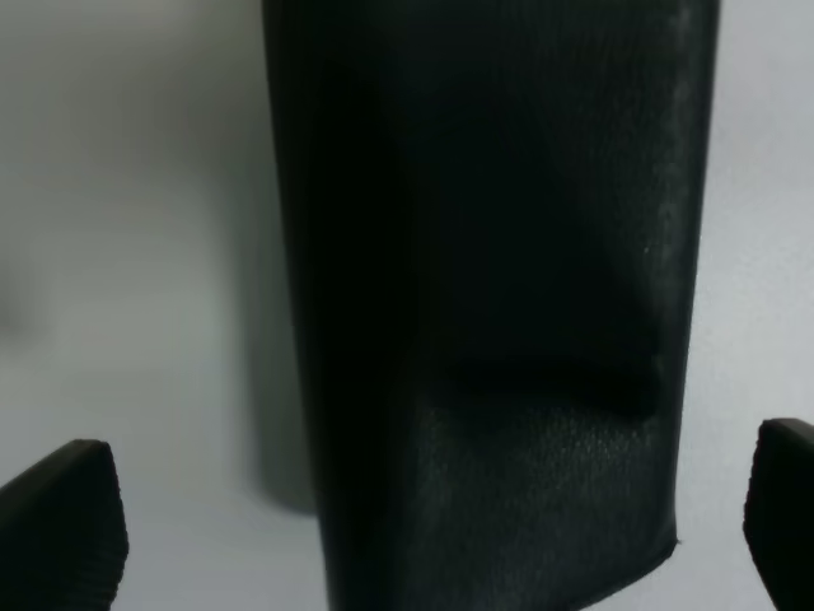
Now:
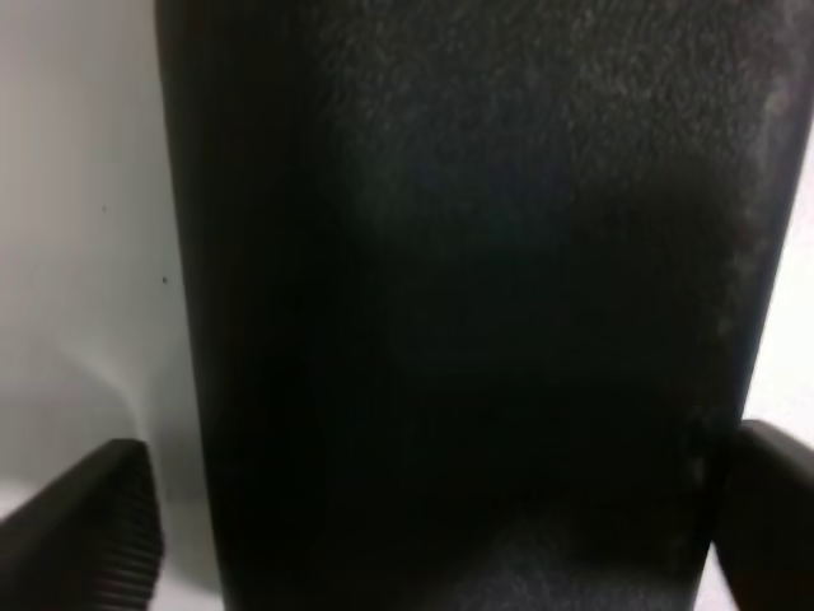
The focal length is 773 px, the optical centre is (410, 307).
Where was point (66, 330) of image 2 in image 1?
[188, 304]
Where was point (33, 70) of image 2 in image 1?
[164, 121]
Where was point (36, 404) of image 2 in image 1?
[167, 361]
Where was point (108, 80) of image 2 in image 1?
[214, 124]
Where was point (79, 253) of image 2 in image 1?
[196, 247]
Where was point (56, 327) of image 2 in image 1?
[181, 302]
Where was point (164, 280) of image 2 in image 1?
[255, 263]
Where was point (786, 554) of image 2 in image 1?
on the gripper
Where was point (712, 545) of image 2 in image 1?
on the gripper
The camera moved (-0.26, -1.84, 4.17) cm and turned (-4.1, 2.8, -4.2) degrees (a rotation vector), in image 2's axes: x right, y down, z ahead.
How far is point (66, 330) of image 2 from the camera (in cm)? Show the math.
Match in image 1: (188, 304)
Lens distortion: small
Without the rotation = (188, 304) rotated by (4.1, -2.8, 4.2) degrees = (149, 230)
Shift in y = 230 - 330 = -100 px
Pixels from centre = 230 - 307 = -77 px
Depth = (focal length * move down - pixels from centre * move ahead) / shift = (773 * (-1.84) - (-77) * 4.17) / (-100) = (-1422.32 - (-321.09)) / (-100) = -1101.23 / (-100) = 11.0 cm
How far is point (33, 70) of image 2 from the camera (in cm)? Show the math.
Match in image 1: (164, 121)
Lens distortion: small
Without the rotation = (164, 121) rotated by (4.1, -2.8, 4.2) degrees = (133, 38)
Shift in x = 133 - 33 = 100 px
Pixels from centre = 133 - 410 = -277 px
Depth = (focal length * move right - pixels from centre * move ahead) / shift = (773 * (-0.26) - (-277) * 4.17) / 100 = (-200.98 - (-1155.09)) / 100 = 954.11 / 100 = 9.5 cm
